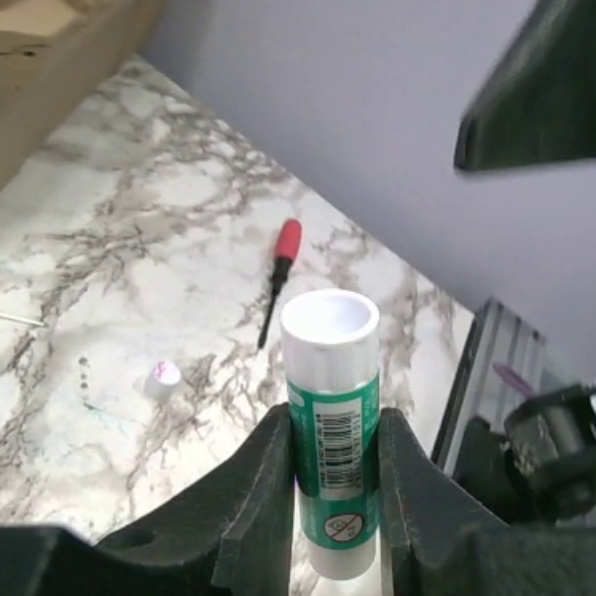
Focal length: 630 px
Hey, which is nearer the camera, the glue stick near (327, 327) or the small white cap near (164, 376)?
The glue stick.
